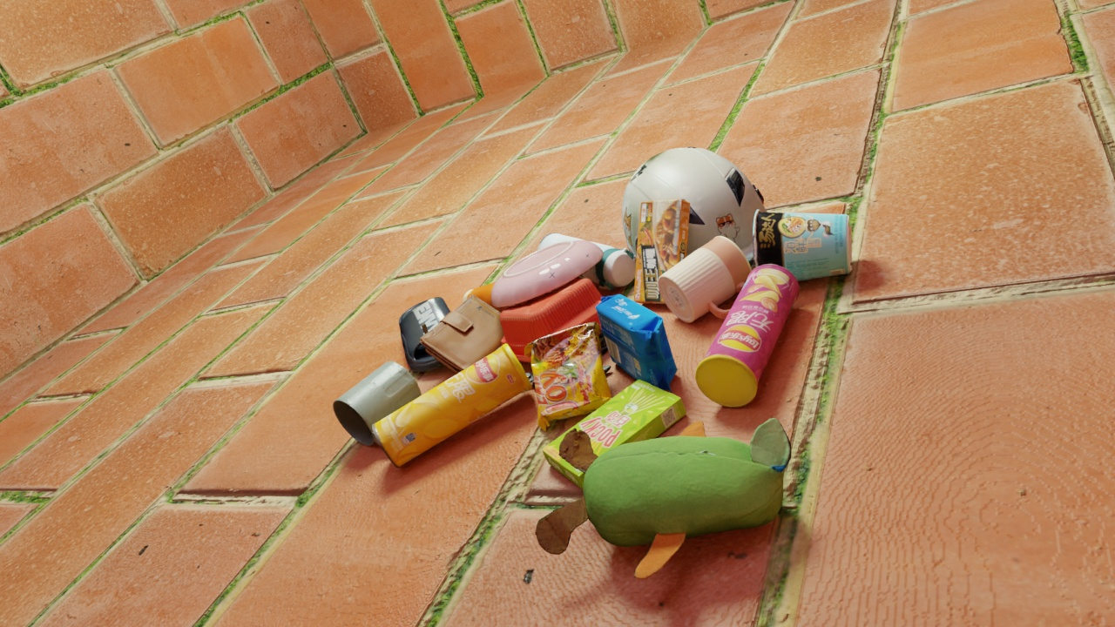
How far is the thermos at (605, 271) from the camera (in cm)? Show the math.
Opposite edges: (537, 248), (635, 273)
Physical span parallel to the image plane ~ 17.0 cm
Span in pixels = sqrt((635 - 537)**2 + (273 - 248)**2) = 101 px
Focal length ~ 800 px
Distance = focal length * physical span / span in pixels = 800 * 17.0 / 101 = 134.7 cm
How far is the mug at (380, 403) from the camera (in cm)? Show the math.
Opposite edges: (346, 430), (407, 369)
Physical span parallel to the image plane ~ 12.7 cm
Span in pixels = sqrt((407 - 346)**2 + (430 - 369)**2) = 86 px
Distance = focal length * physical span / span in pixels = 800 * 12.7 / 86 = 118.1 cm
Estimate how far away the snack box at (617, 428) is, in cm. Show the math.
Opposite edges: (558, 472), (669, 392)
Physical span parallel to the image plane ~ 16.1 cm
Span in pixels = sqrt((669 - 558)**2 + (472 - 392)**2) = 137 px
Distance = focal length * physical span / span in pixels = 800 * 16.1 / 137 = 94.0 cm
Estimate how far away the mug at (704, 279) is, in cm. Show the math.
Opposite edges: (665, 305), (743, 254)
Physical span parallel to the image plane ~ 12.9 cm
Span in pixels = sqrt((743 - 665)**2 + (305 - 254)**2) = 93 px
Distance = focal length * physical span / span in pixels = 800 * 12.9 / 93 = 111.0 cm
